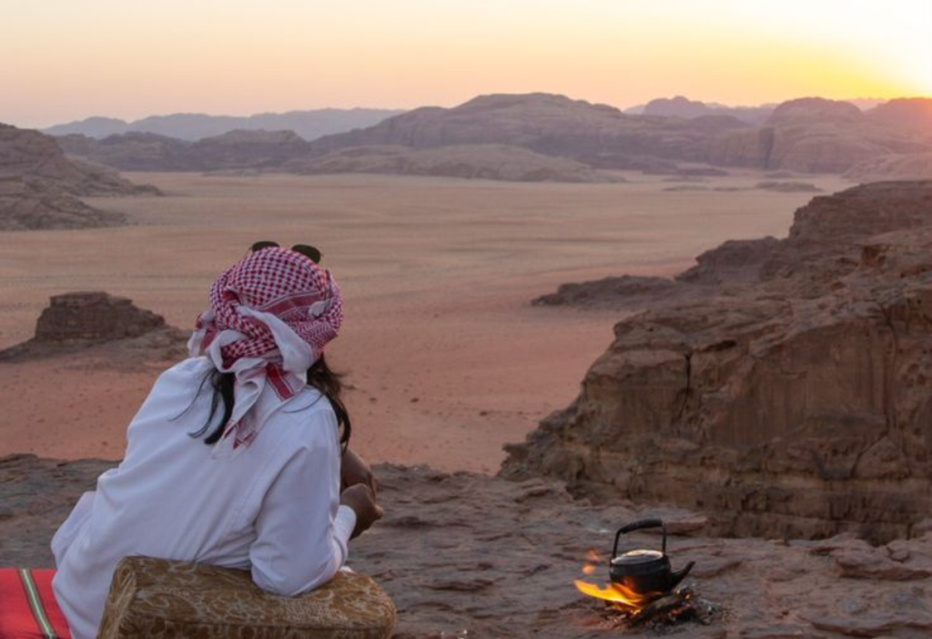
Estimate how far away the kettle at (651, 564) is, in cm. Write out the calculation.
Edges: (609, 562), (695, 562)
Actual size ≈ 27.7 cm
Apparent size = 695 - 609 = 86 px
Focal length ≈ 1330 px
Distance from the camera = focal length * actual size / apparent size = 1330 * 27.7 / 86 = 428.4 cm
